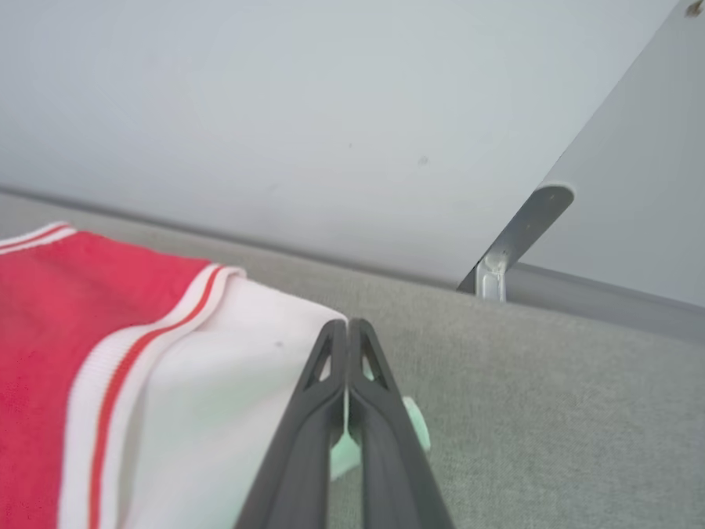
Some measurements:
How far is the spot at pixel 514,523 from where the picture was taken? [cm] Format: JSON
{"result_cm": 18.5}

distance camera the spot at pixel 650,469
[cm] Format: JSON
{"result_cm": 20.8}

How far away from the viewer does the spot at pixel 456,436 sit? [cm] Format: JSON
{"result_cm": 20.1}

Looking at this photo, is the spot at pixel 486,512 or the spot at pixel 385,293 farther from where the picture was taken? Format: JSON
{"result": "spot at pixel 385,293"}

Distance between the spot at pixel 514,523 and the spot at pixel 446,393 please
[cm] Format: JSON
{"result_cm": 6.6}

Compute the depth of the spot at pixel 446,393 in camera coordinates. [cm] Format: JSON
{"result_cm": 21.0}

Let me know the depth of the spot at pixel 492,429. [cm] Format: JSON
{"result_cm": 20.5}

